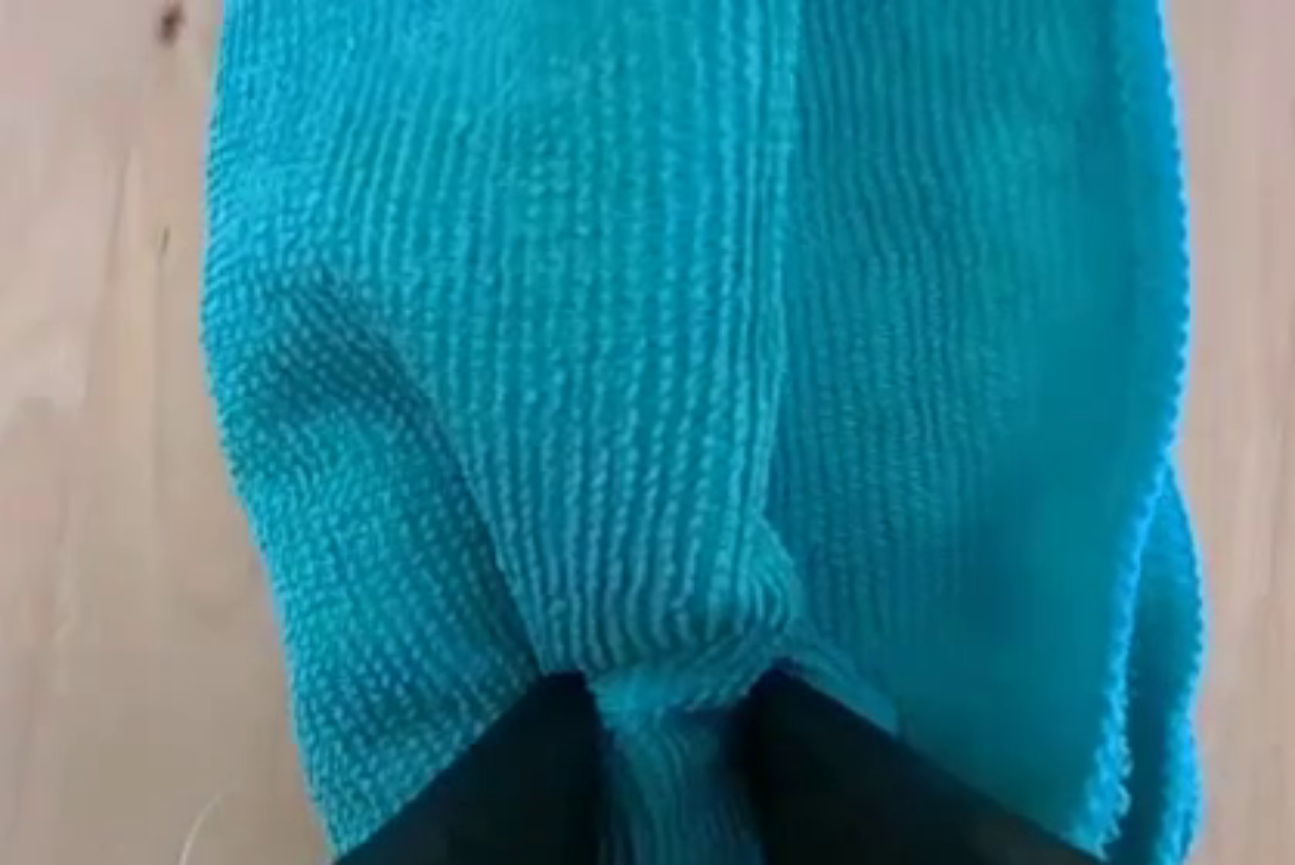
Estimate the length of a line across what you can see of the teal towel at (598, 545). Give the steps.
Real size ≈ 10.1 cm
Endpoints: (261, 545), (1191, 545)
Apparent size = 1191 − 261 = 930 px
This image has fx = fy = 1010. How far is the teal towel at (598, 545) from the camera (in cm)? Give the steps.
Distance = focal length × real size / apparent size = 1010 × 10.1 / 930 = 11.0 cm
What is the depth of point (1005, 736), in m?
0.11
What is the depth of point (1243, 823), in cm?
11.1
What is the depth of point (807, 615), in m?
0.11
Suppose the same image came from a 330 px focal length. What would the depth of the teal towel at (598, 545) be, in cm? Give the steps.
Distance = focal length × real size / apparent size = 330 × 10.1 / 930 = 3.6 cm
